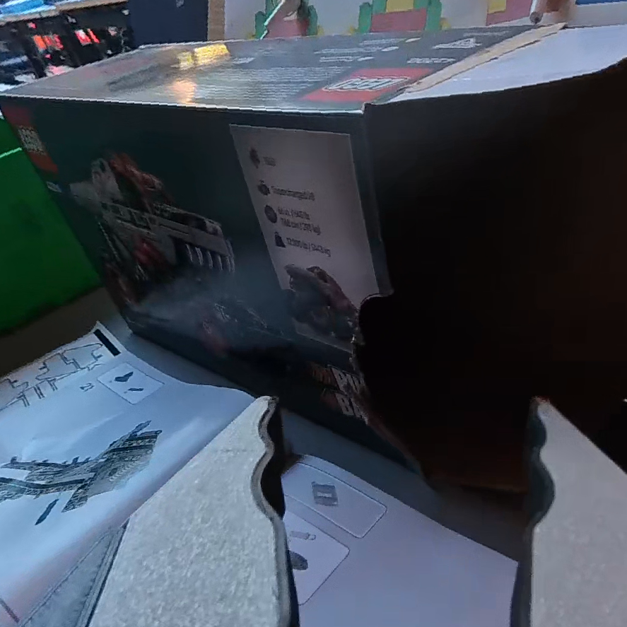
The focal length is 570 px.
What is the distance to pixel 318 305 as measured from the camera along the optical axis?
0.222m

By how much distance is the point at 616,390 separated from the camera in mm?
222

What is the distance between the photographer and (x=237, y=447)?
11.2 centimetres

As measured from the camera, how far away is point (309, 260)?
210 millimetres

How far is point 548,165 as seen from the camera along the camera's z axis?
20.7 centimetres
